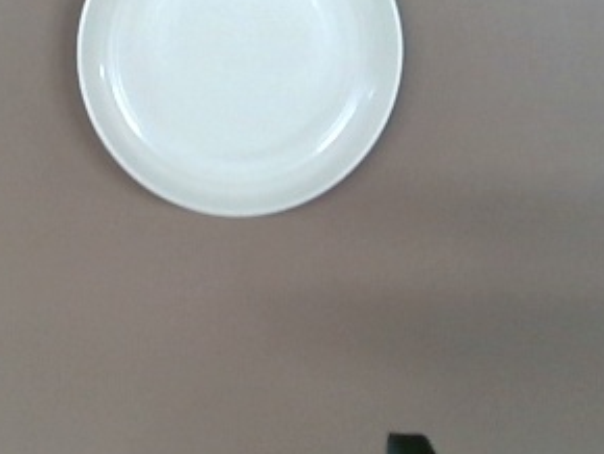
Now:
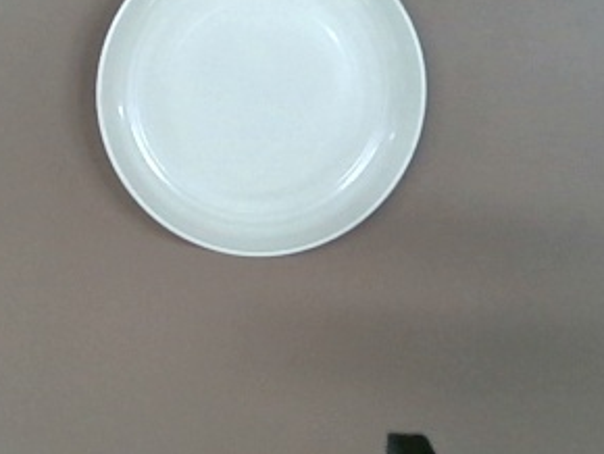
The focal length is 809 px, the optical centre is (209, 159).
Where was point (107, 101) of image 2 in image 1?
[88, 64]
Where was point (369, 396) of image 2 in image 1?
[354, 352]
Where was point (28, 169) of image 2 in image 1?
[13, 135]
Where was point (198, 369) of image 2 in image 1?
[185, 328]
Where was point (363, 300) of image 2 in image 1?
[346, 258]
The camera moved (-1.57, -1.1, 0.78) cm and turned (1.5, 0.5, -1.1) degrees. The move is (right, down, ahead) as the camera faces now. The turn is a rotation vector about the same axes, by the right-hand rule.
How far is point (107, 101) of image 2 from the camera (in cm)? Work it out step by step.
In image 1: (88, 64)
Lens distortion: small
Without the rotation = (88, 64) rotated by (-1.5, -0.5, 1.1) degrees = (83, 83)
Disparity in x = 83 − 107 = -24 px
Pixels from centre = 83 − 209 = -126 px
Depth = (focal length × move right − pixels from centre × move ahead) ÷ disparity = (809 × (-1.57) − (-126) × 0.78) ÷ (-24) = (-1270.13 − (-98.28)) ÷ (-24) = -1171.85 ÷ (-24) = 48.8 cm
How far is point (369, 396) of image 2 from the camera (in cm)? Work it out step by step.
In image 1: (354, 352)
Lens distortion: small
Without the rotation = (354, 352) rotated by (-1.5, -0.5, 1.1) degrees = (344, 377)
Disparity in x = 344 − 369 = -25 px
Pixels from centre = 344 − 209 = 135 px
Depth = (focal length × move right − pixels from centre × move ahead) ÷ disparity = (809 × (-1.57) − 135 × 0.78) ÷ (-25) = (-1270.13 − 105.3) ÷ (-25) = -1375.43 ÷ (-25) = 55.0 cm
